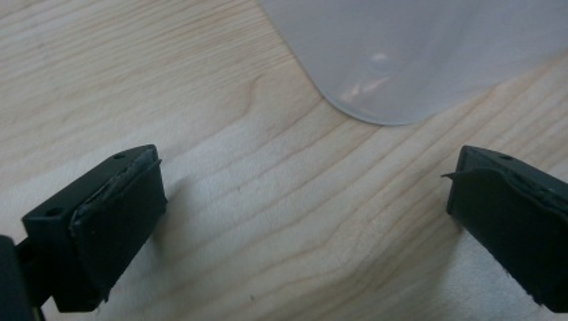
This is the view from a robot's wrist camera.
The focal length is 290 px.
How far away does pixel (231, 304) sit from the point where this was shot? The z-distance from the camera to pixel (231, 304) is 0.083 meters.
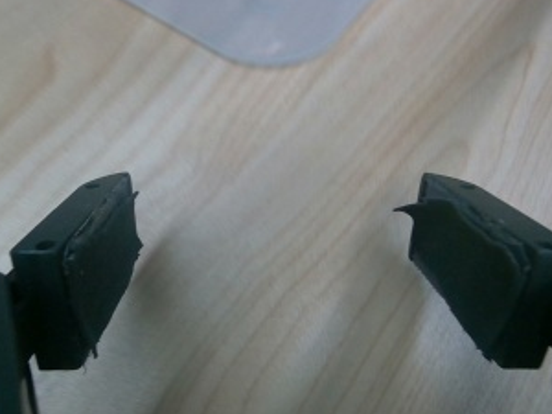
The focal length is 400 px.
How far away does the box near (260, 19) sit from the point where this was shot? The z-distance from the camera to the box near (260, 19) is 0.141 meters.
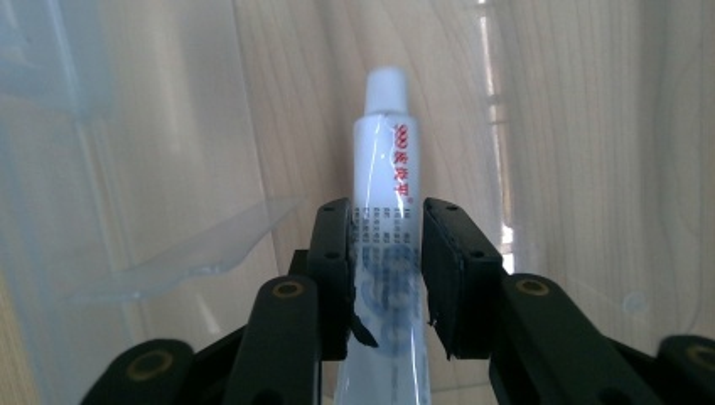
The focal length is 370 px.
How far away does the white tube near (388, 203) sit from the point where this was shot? The z-distance from the camera to the white tube near (388, 203) is 0.094 meters.
